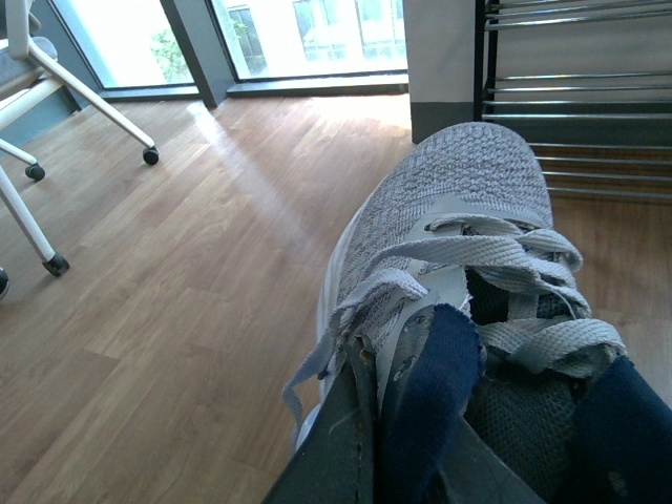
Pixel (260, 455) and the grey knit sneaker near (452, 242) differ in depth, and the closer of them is the grey knit sneaker near (452, 242).
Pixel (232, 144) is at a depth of 1519 millimetres.
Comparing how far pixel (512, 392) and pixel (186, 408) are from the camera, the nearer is pixel (512, 392).
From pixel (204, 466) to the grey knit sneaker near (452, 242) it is 669 millimetres.
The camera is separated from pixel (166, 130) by 1738 millimetres.
